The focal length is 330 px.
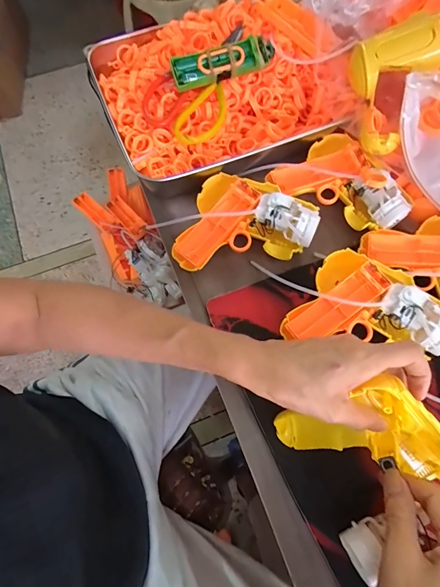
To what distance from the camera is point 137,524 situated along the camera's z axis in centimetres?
34.9

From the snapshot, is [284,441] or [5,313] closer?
[5,313]

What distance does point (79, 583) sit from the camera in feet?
0.764

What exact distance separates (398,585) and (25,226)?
136.6 cm

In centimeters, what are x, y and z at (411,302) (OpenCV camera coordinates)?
(18.3, 0.8, 31.8)

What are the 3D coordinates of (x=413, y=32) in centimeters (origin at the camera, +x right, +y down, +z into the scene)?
(19.4, -26.2, 33.5)

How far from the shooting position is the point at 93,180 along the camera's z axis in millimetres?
1249

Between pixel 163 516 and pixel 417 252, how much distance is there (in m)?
0.424

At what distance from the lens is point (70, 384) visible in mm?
428

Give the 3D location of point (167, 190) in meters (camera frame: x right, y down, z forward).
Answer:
(-0.063, -0.124, 0.400)

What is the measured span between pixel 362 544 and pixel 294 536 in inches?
2.65

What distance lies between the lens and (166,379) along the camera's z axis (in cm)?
46.4

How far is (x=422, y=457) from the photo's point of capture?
29.4cm

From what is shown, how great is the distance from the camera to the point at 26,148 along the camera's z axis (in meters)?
1.276

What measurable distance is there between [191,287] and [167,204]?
114 millimetres

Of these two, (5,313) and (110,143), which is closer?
(5,313)

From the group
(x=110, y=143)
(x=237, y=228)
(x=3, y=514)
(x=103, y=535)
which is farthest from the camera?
(x=110, y=143)

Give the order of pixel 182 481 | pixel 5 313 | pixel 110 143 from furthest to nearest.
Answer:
pixel 110 143
pixel 182 481
pixel 5 313

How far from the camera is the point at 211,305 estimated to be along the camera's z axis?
1.171 ft

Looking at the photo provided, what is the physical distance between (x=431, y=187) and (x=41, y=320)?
41.2 centimetres

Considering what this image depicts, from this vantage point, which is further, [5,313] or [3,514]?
[5,313]

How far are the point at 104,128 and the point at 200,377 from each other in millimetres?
1339

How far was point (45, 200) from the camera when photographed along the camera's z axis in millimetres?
1242
